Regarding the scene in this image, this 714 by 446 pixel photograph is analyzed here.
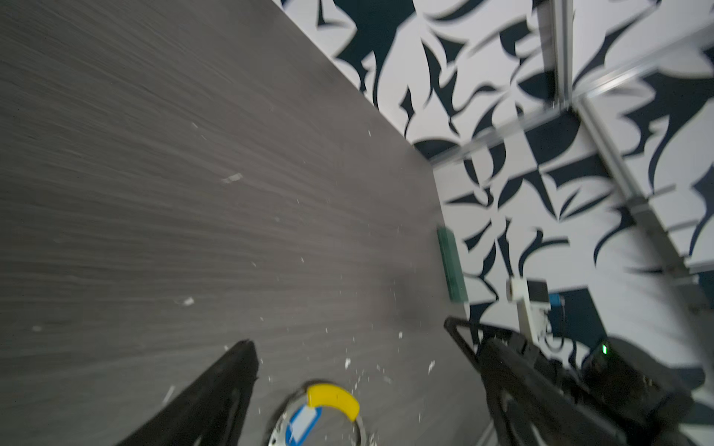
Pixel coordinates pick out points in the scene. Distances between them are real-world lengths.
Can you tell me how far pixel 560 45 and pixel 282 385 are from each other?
31.32 inches

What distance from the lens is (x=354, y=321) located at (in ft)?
1.11

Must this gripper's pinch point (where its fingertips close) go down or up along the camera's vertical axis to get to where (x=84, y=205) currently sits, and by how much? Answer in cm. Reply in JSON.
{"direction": "up", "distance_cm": 5.5}

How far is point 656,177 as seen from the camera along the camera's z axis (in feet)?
1.94

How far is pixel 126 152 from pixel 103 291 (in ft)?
0.32

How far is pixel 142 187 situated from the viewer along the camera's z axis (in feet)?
0.64

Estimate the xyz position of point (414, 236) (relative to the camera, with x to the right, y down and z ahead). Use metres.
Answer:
(0.112, 0.051, 0.586)

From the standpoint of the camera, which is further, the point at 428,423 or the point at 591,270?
the point at 591,270

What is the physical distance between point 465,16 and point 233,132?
0.51 metres

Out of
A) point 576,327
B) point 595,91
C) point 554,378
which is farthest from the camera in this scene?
point 595,91

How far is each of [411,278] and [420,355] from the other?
0.428 feet

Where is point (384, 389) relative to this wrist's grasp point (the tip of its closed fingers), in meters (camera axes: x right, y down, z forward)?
(0.026, 0.177, 0.251)

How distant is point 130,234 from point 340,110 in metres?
0.39

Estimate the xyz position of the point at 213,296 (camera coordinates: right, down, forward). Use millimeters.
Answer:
(-130, 66, 212)

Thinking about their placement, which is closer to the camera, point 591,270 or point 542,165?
point 591,270

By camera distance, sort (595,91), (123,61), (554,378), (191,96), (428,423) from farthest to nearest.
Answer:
(595,91), (428,423), (554,378), (191,96), (123,61)

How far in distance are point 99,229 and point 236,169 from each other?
0.12 metres

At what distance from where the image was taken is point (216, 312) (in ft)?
0.69

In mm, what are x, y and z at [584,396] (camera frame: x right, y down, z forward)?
(251, 199, 288)

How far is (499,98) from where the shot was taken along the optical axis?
2.338 feet

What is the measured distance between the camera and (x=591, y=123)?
68.1 cm

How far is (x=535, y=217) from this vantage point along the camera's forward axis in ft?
2.38

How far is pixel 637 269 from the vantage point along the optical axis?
0.57m

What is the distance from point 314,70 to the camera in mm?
455

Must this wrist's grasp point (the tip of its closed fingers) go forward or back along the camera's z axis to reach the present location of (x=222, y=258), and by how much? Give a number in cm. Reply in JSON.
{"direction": "forward", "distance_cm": 13.3}

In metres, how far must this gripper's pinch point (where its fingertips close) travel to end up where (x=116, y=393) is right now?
0.17

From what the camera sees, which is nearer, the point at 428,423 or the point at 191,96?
the point at 191,96
